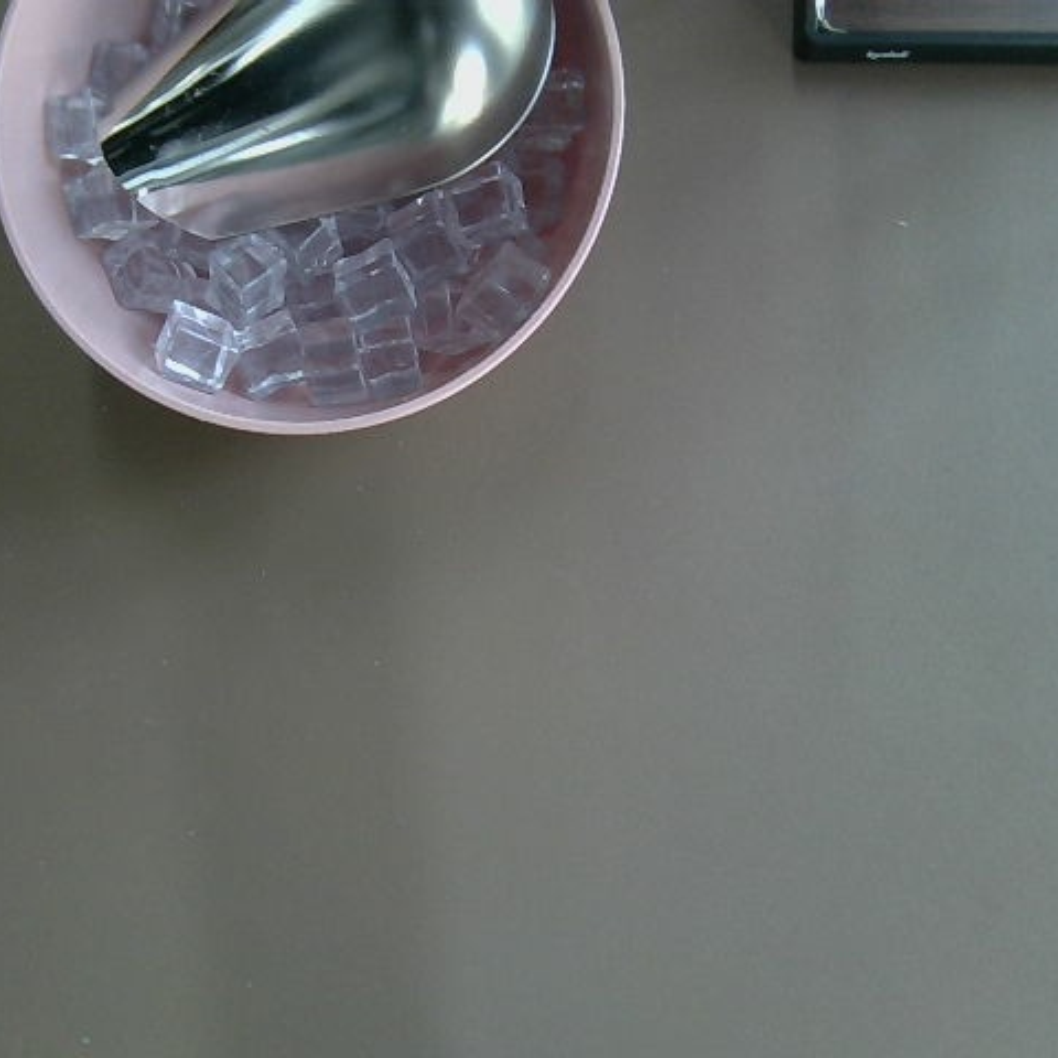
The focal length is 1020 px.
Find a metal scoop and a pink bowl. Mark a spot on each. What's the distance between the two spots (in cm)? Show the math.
Metal scoop: at (285, 111), depth ≈ 32.7 cm
Pink bowl: at (51, 34), depth ≈ 34.2 cm
Gap across the image ≈ 8.8 cm
Depth gap = 34.2 − 32.7 = 1.5 cm
Straight-line distance = √(gap across the image² + depth gap²) = √(8.8² + 1.5²) = 8.9 cm
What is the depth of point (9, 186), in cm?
33.3
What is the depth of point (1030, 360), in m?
0.402
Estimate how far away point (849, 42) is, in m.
0.395
